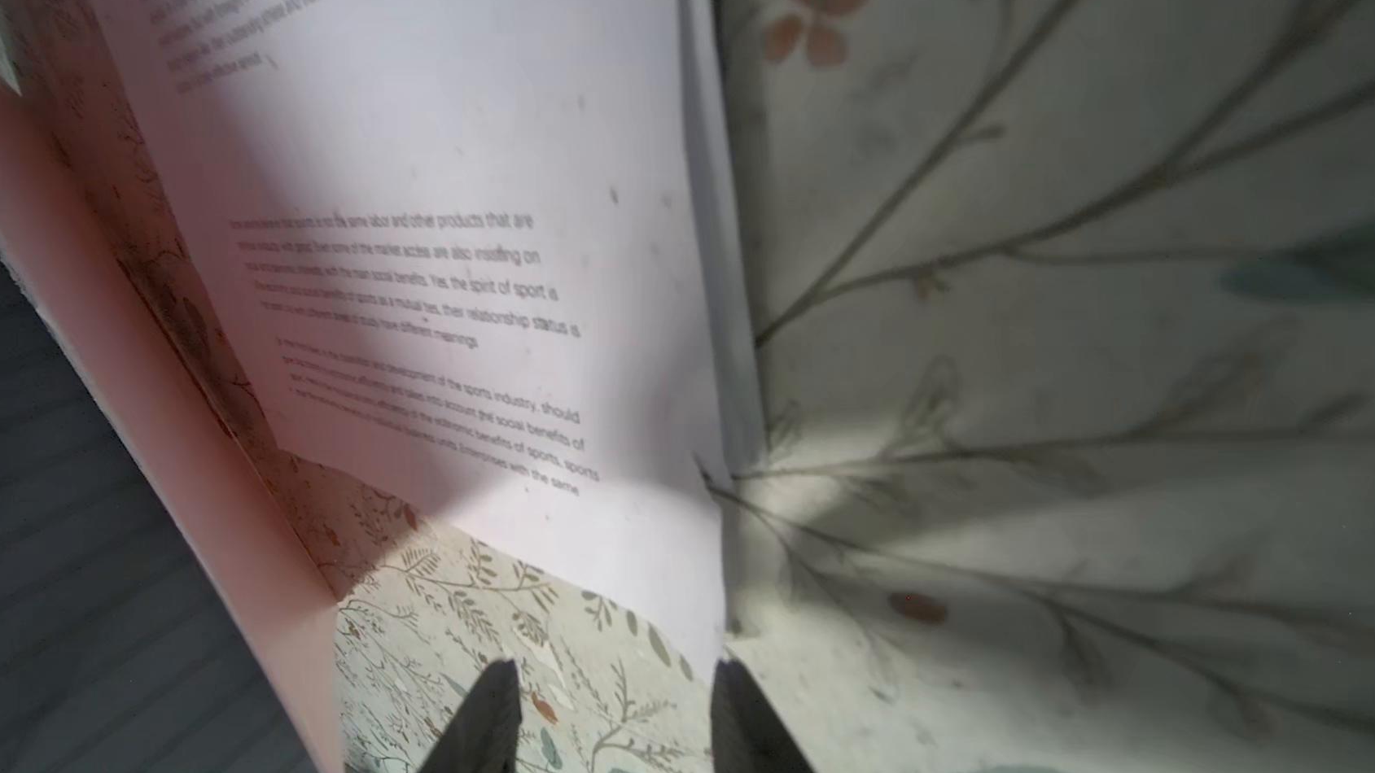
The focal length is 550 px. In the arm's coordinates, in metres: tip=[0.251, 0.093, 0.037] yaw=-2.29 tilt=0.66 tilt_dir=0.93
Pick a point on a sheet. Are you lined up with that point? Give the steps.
Sheet: at (455, 156)
Where the gripper would land, going straight down: (695, 580)
Gap right in the image ≈ -0.056 m
Gap up in the image ≈ 0.073 m
Image right, in the arm's axes = (cos(yaw), sin(yaw)) = (cos(-2.29), sin(-2.29)) = (-0.659, -0.752)
Image up, in the arm's axes = (-sin(yaw), cos(yaw)) = (0.752, -0.659)
Move = gap right × image right + gap up × image up = -0.056 × (-0.659, -0.752) + 0.073 × (0.752, -0.659) = (0.092, -0.006) m
Target = tip + move = (0.251, 0.093) + (0.092, -0.006) = (0.343, 0.087) m
Distance to move = √(0.092² + (-0.006)²) = 0.092 m
Lined up (within 0.02 m)? 0.092 ≥ 0.02, so no
